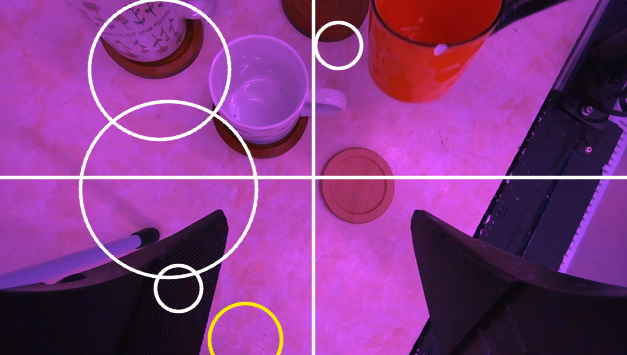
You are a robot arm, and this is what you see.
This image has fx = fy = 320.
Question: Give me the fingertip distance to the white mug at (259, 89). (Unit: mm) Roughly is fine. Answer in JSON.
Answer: {"result_mm": 258}

